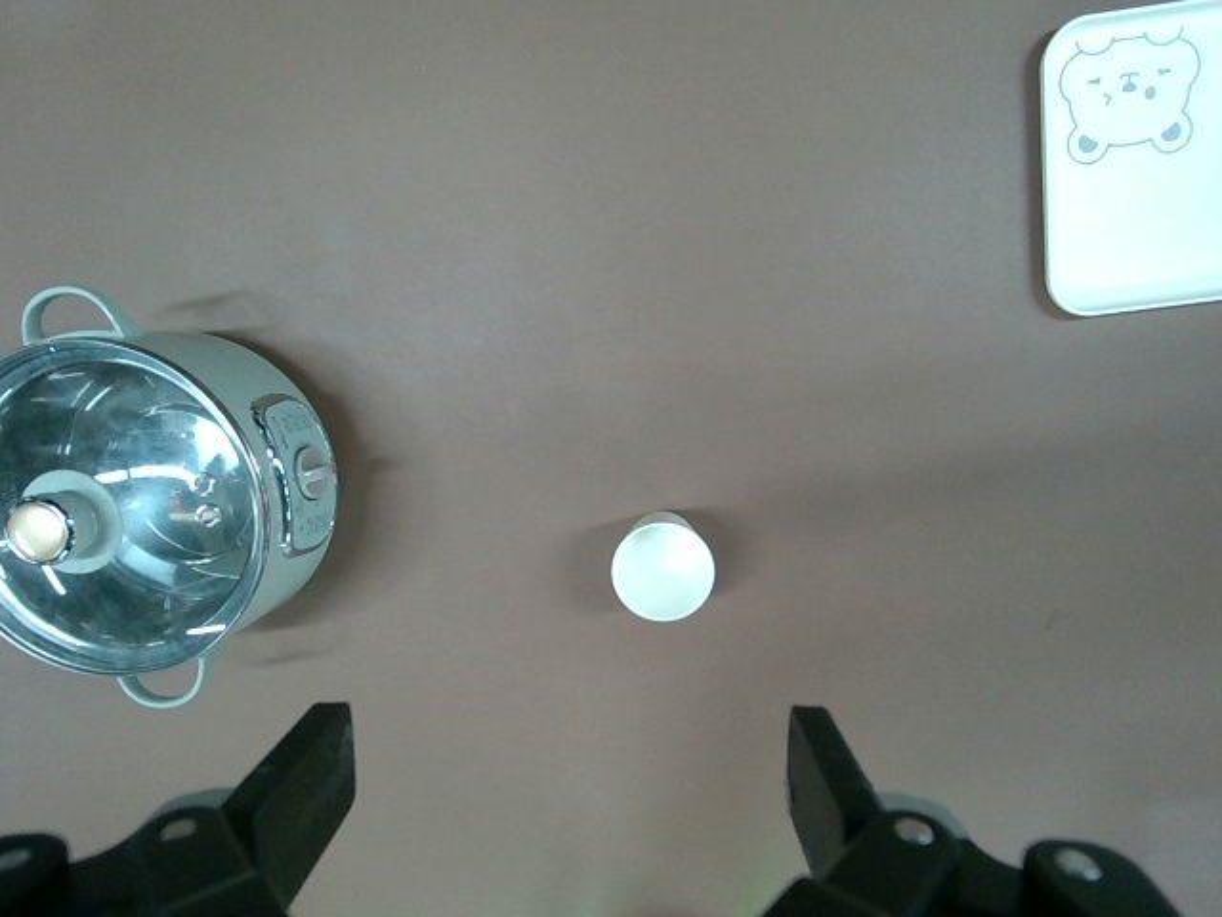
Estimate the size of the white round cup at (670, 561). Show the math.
Physical size ≈ 7.6 cm
Edge pixels: (626, 606), (698, 534)
Size in pixels = sqrt((698 - 626)^2 + (606 - 534)^2) = 102 px
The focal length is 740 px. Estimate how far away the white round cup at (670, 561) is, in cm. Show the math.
Distance from the camera = focal length * physical size / size in pixels = 740 * 7.6 / 102 = 55.1 cm
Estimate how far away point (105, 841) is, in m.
0.71
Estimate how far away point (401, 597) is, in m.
0.66
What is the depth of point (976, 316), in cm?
59.6
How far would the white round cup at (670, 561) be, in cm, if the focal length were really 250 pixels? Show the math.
Distance from the camera = focal length * physical size / size in pixels = 250 * 7.6 / 102 = 18.6 cm
